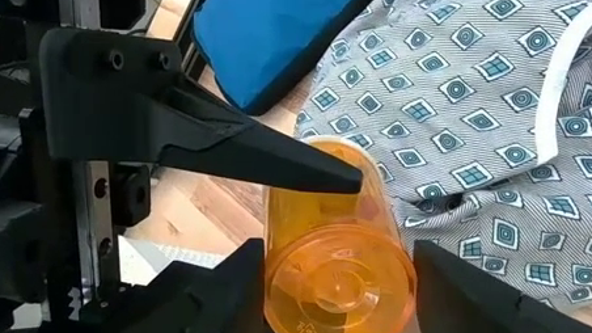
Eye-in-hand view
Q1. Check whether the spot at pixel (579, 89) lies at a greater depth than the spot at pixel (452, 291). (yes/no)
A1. yes

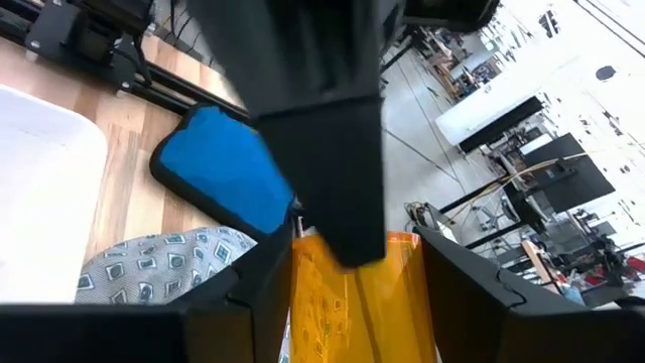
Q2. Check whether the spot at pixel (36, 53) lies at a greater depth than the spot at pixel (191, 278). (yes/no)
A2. yes

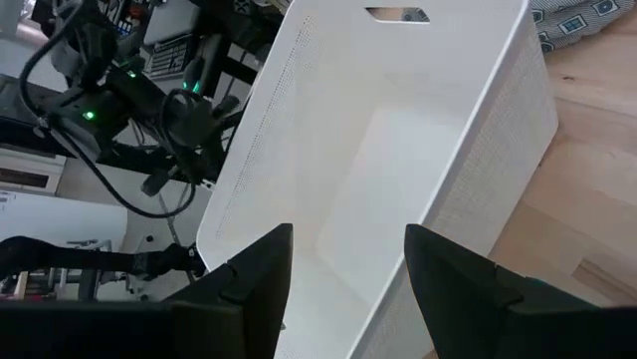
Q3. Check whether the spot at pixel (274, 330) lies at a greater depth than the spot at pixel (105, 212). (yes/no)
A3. no

